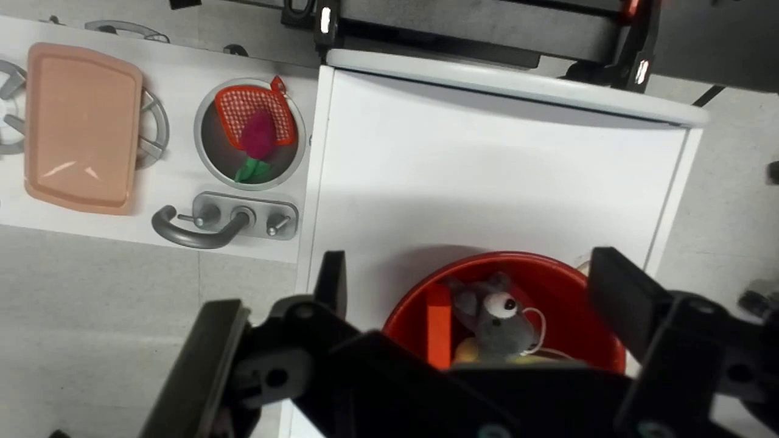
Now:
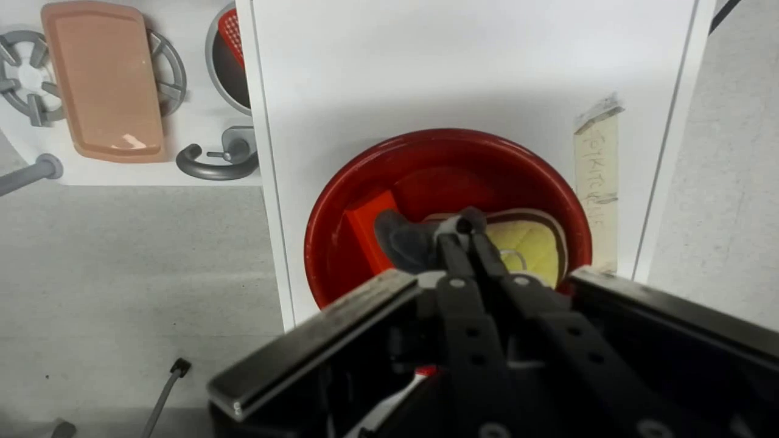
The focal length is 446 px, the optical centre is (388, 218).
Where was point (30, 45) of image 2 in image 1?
[5, 76]
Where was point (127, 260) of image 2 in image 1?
[22, 307]
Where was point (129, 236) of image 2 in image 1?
[32, 282]
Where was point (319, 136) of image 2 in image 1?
[358, 239]
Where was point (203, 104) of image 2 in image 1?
[181, 165]
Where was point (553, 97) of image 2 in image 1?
[560, 237]
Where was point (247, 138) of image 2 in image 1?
[221, 206]
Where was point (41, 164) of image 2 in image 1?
out of view
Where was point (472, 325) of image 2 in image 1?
on the gripper
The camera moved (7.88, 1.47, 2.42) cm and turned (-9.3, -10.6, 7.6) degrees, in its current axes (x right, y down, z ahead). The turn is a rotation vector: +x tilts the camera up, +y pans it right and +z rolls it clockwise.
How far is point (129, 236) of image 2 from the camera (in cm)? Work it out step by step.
Match in image 1: (32, 282)
Lens distortion: small
Corrected for the turn = (32, 282) rotated by (9.3, 10.6, -7.6) degrees = (160, 242)
Parallax in x = 160 - 129 = 31 px
Pixels from centre = 160 - 388 = -228 px
Depth = (focal length × move right - pixels from centre × move ahead) / parallax = (446 × 7.88 - (-228) × 2.42) / 31 = (3514.48 - (-551.76)) / 31 = 4066.24 / 31 = 131.2 cm
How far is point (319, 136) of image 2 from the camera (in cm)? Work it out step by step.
Match in image 1: (358, 239)
Lens distortion: small
Corrected for the turn = (358, 239) rotated by (9.3, 10.6, -7.6) degrees = (439, 165)
Parallax in x = 439 - 319 = 120 px
Pixels from centre = 439 - 388 = 51 px
Depth = (focal length × move right - pixels from centre × move ahead) / parallax = (446 × 7.88 - 51 × 2.42) / 120 = (3514.48 - 123.42) / 120 = 3391.06 / 120 = 28.3 cm
